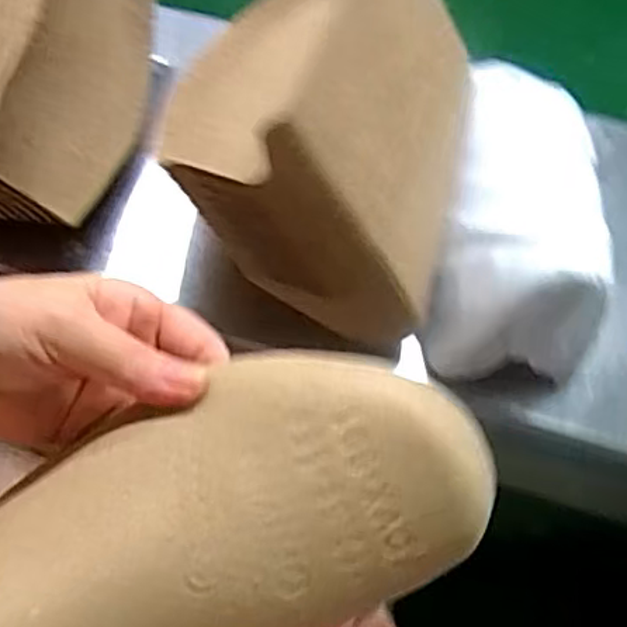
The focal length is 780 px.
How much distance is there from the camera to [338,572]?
0.266 meters

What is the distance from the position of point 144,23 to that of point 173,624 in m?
0.400

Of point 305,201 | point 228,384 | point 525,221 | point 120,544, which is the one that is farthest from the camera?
point 525,221

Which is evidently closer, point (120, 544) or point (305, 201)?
point (120, 544)

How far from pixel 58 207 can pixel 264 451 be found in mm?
251

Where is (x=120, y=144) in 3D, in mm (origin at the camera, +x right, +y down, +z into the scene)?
(-123, -106, 502)

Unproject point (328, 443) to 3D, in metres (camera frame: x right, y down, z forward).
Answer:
(0.005, 0.045, 0.269)

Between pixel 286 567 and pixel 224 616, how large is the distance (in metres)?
0.028

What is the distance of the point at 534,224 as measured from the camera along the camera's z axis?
17.39 inches

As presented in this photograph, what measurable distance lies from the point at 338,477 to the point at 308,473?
0.010 m

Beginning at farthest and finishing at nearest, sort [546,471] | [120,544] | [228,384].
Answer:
[546,471] → [228,384] → [120,544]

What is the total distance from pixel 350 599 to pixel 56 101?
0.356m

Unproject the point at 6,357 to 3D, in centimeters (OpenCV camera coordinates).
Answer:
(-11.3, 1.6, 27.8)

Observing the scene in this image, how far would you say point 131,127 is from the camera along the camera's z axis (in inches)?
20.00

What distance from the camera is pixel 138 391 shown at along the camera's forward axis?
0.284 meters

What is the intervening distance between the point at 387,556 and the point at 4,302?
168 millimetres

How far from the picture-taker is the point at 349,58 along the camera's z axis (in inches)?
15.71

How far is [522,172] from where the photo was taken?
47.3 centimetres

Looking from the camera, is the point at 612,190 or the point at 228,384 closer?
the point at 228,384

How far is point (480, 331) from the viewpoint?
43.6cm

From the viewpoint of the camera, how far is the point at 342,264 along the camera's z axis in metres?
0.411

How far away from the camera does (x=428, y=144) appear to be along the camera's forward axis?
1.401 ft

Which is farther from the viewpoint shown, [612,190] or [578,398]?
[612,190]
